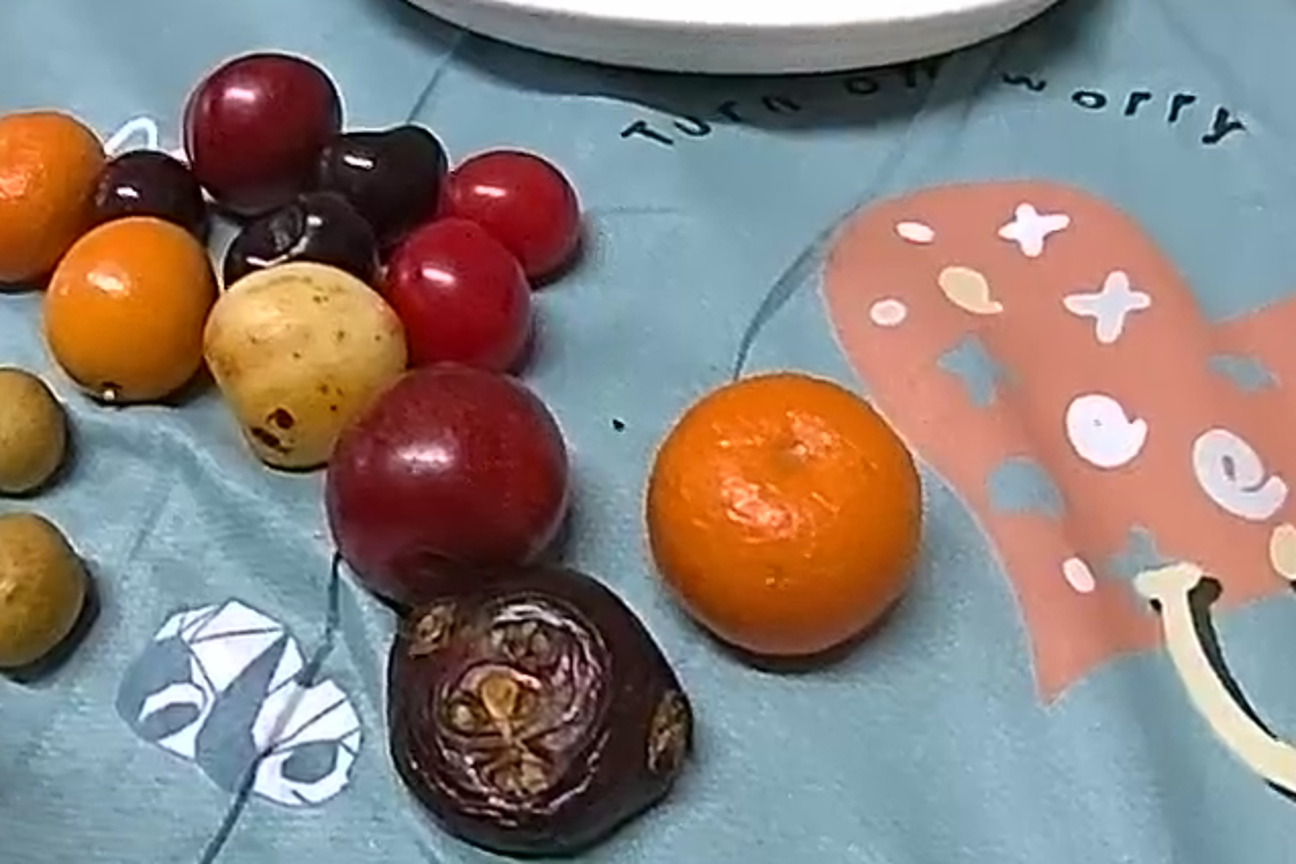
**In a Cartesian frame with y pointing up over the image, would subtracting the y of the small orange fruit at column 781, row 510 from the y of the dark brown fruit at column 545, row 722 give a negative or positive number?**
Negative.

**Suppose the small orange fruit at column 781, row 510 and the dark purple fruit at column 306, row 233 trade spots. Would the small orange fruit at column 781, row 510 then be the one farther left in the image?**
Yes.

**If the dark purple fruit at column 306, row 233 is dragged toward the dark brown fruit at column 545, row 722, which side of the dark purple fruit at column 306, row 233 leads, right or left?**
Right.

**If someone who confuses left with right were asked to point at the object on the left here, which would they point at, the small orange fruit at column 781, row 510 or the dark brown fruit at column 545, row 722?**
The small orange fruit.

